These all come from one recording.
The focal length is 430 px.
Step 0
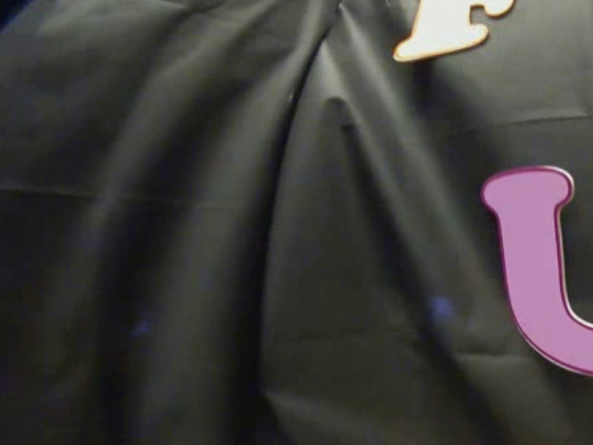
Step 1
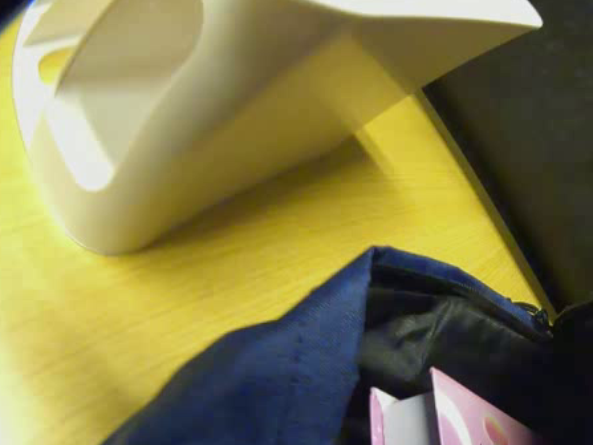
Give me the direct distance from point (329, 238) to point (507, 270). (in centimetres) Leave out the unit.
25.5
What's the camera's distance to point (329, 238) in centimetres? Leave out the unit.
28.2
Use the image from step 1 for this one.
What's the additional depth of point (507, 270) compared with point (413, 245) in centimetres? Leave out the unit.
7.8
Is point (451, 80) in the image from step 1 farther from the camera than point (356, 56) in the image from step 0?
no
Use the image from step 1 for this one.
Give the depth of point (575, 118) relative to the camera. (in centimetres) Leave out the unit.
36.7
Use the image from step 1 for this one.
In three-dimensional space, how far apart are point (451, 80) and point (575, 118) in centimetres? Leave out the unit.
16.6
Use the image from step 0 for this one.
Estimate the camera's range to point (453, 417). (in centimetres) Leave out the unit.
55.9
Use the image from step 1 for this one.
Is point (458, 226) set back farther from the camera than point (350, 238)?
yes
